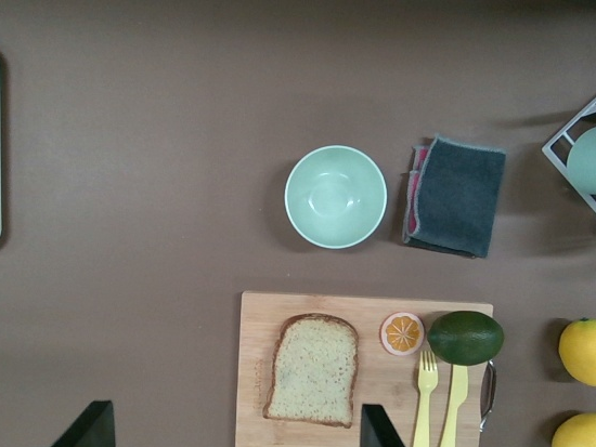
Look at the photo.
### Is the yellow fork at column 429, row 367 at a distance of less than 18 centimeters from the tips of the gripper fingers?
No.

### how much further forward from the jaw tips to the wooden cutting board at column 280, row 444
Roughly 37.1 centimeters.

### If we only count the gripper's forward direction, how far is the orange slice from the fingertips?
Roughly 36.9 centimeters.

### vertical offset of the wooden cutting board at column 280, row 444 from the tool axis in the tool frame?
23.0 centimeters down.

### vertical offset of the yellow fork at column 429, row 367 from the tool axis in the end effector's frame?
12.1 centimeters down.

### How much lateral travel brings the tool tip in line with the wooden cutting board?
2.9 centimeters to the right.

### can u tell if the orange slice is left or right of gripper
Right.

